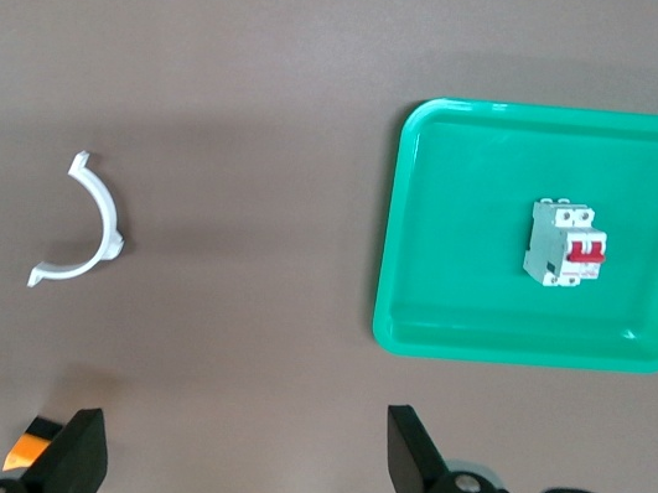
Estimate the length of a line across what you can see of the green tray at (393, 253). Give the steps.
True span ~ 27.1 cm
Edge pixels: (520, 365), (540, 105)
Span in the image = sqrt((540 - 520)**2 + (365 - 105)**2) = 261 px
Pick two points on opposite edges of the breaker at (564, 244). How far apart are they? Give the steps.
True span ~ 6.7 cm
Edge pixels: (530, 238), (604, 251)
Span in the image = sqrt((604 - 530)**2 + (251 - 238)**2) = 75 px
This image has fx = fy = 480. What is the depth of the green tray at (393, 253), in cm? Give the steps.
Distance = focal length * true span / span in the image = 480 * 27.1 / 261 = 49.8 cm
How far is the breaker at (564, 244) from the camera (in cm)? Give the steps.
Distance = focal length * true span / span in the image = 480 * 6.7 / 75 = 42.9 cm
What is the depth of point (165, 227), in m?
0.498
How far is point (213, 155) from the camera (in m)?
0.475
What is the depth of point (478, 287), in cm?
51.3
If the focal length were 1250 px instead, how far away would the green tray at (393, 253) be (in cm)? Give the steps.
Distance = focal length * true span / span in the image = 1250 * 27.1 / 261 = 129.8 cm
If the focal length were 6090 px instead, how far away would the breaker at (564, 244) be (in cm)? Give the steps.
Distance = focal length * true span / span in the image = 6090 * 6.7 / 75 = 544.0 cm
